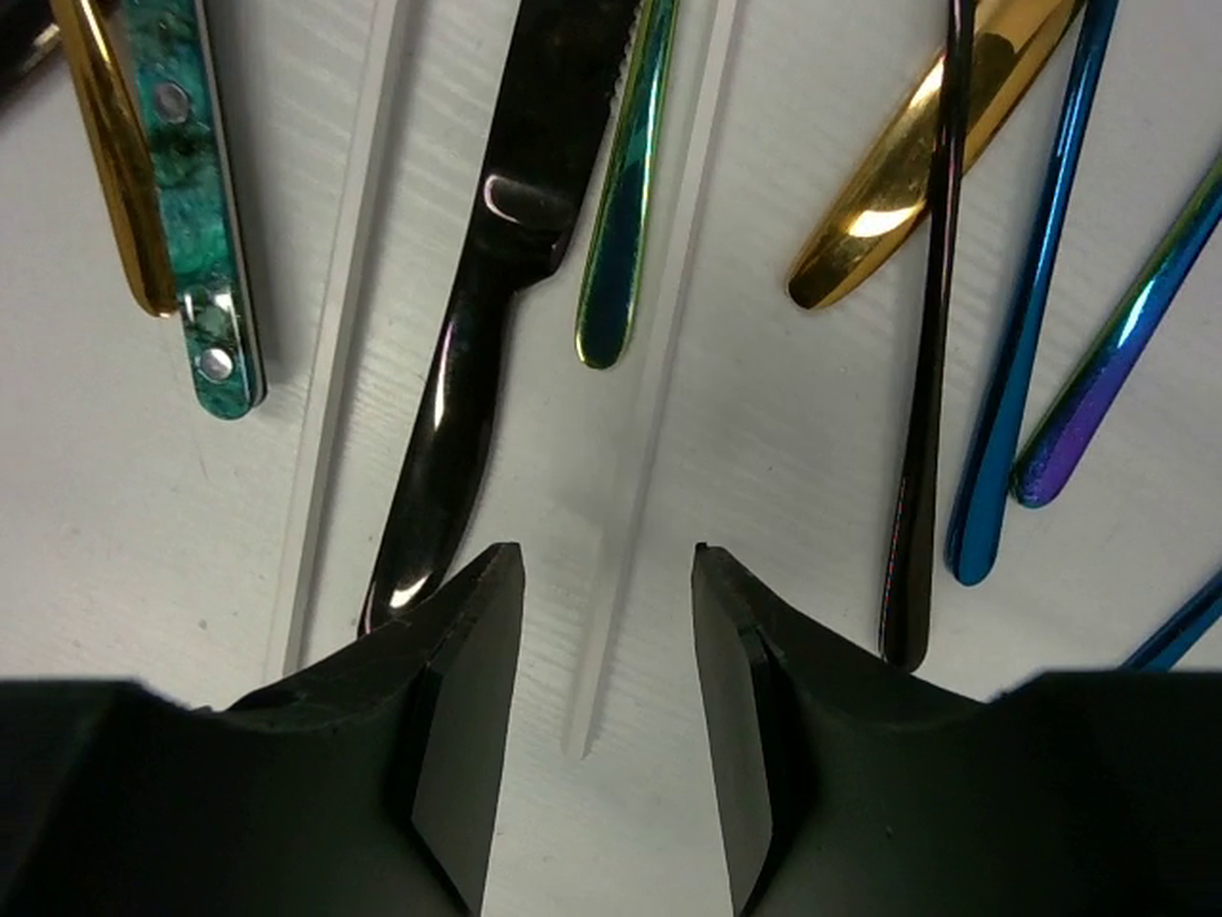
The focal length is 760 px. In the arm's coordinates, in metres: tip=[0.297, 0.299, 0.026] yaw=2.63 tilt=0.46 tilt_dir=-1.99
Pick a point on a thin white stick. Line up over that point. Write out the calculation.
Thin white stick: at (634, 469)
Where the gripper would land: (610, 513)
Offset right in the image ≈ 0.007 m
Offset up in the image ≈ 0.011 m
Image right, in the arm's axes = (cos(yaw), sin(yaw)) = (cos(2.63), sin(2.63)) = (-0.872, 0.490)
Image up, in the arm's axes = (-sin(yaw), cos(yaw)) = (-0.490, -0.872)
Move = offset right × image right + offset up × image up = 0.007 × (-0.872, 0.490) + 0.011 × (-0.490, -0.872) = (-0.011, -0.006) m
Target = tip + move = (0.297, 0.299) + (-0.011, -0.006) = (0.286, 0.293) m
Distance to move = √((-0.011)² + (-0.006)²) = 0.013 m
Already lined up (within 0.02 m)? 0.013 < 0.02, so yes
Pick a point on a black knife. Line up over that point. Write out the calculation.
Black knife: at (569, 42)
Where the gripper would land: (610, 513)
Offset right in the image ≈ -0.005 m
Offset up in the image ≈ 0.092 m
Image right, in the arm's axes = (cos(yaw), sin(yaw)) = (cos(2.63), sin(2.63)) = (-0.872, 0.490)
Image up, in the arm's axes = (-sin(yaw), cos(yaw)) = (-0.490, -0.872)
Move = offset right × image right + offset up × image up = -0.005 × (-0.872, 0.490) + 0.092 × (-0.490, -0.872) = (-0.041, -0.083) m
Target = tip + move = (0.297, 0.299) + (-0.041, -0.083) = (0.256, 0.216) m
Distance to move = √((-0.041)² + (-0.083)²) = 0.093 m
Already lined up (within 0.02 m)? 0.093 ≥ 0.02, so no
